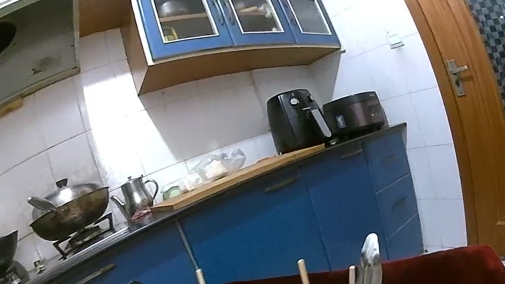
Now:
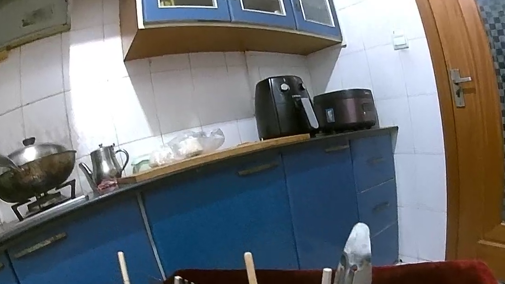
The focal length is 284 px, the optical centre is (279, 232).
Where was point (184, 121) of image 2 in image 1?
[204, 145]
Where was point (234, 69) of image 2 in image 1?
[242, 89]
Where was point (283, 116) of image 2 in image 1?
[297, 129]
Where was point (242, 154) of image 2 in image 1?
[264, 173]
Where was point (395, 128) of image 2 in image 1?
[403, 125]
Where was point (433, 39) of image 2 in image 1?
[425, 33]
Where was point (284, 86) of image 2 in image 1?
[294, 100]
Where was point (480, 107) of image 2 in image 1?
[480, 94]
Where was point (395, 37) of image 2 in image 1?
[390, 37]
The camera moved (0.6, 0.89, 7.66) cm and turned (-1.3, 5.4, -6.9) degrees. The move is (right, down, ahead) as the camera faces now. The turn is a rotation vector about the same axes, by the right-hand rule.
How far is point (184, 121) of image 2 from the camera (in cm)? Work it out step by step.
In image 1: (204, 145)
Lens distortion: too large to triangulate
Depth by eye ≈ 115.5 cm
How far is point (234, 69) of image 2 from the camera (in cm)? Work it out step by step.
In image 1: (242, 89)
Lens distortion: too large to triangulate
Depth by eye ≈ 125.4 cm
